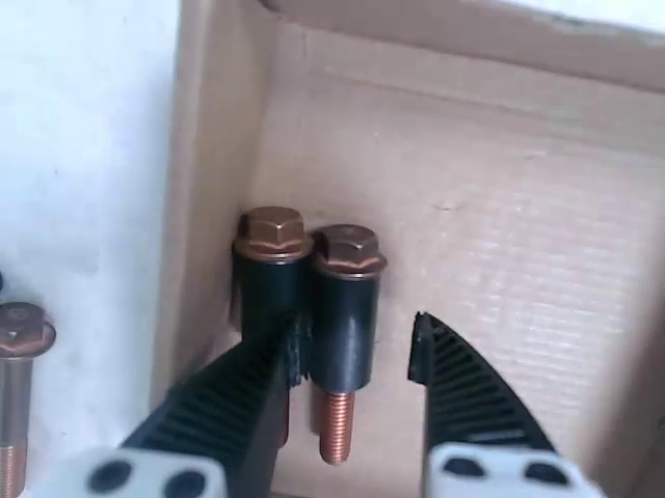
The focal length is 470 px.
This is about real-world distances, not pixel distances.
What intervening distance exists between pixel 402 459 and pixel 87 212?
127mm

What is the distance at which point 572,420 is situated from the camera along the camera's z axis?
15.4 centimetres

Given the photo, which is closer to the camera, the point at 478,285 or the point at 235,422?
the point at 235,422

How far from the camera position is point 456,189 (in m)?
0.129

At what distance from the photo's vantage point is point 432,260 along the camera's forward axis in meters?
0.136

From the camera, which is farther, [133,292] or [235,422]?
[133,292]

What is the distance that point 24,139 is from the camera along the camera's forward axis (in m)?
0.130

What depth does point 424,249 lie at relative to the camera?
0.444ft

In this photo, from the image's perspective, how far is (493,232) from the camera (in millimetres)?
133

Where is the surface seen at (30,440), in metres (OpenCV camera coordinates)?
(-0.108, 0.066, 0.162)

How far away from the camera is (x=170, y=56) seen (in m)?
0.122

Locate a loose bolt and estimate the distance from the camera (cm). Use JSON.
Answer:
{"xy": [18, 331], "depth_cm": 13.3}

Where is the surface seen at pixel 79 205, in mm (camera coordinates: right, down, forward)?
(-76, -13, 136)

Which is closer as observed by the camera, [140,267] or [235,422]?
[235,422]

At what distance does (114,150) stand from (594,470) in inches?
7.23

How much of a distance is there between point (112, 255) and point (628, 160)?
0.148 m

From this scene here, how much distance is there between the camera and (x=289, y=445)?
15.7cm

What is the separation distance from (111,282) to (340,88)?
89mm
